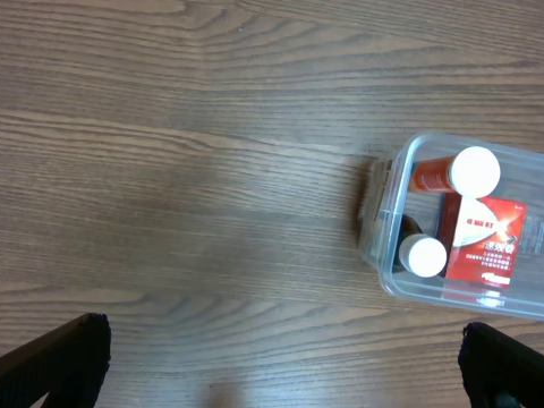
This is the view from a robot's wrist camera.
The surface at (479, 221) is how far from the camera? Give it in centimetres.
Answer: 34.9 centimetres, roughly.
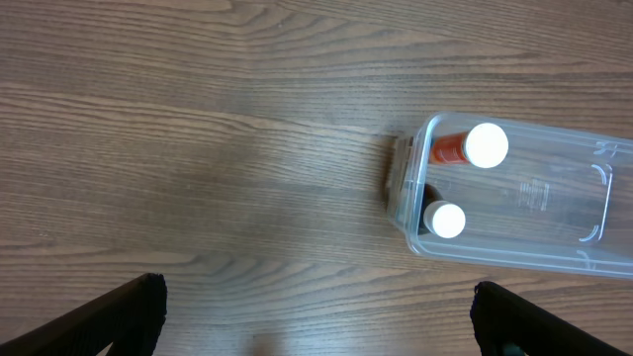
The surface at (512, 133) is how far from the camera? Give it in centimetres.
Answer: 39.6 centimetres, roughly.
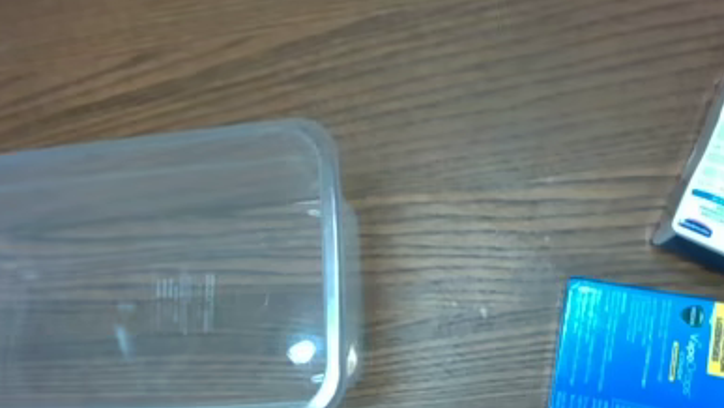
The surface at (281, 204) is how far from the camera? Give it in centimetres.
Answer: 37.4 centimetres, roughly.
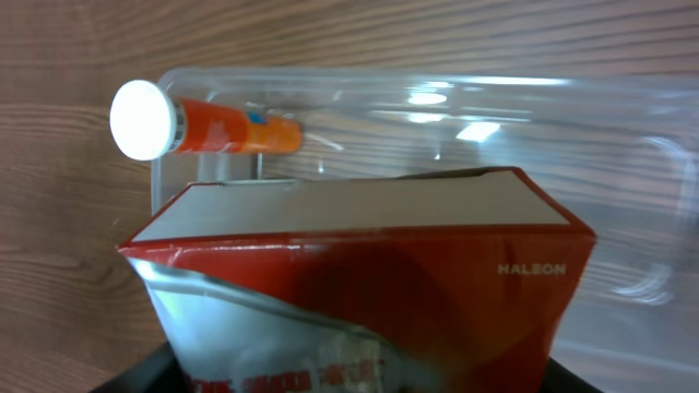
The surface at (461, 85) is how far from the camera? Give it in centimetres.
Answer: 24.4 centimetres, roughly.
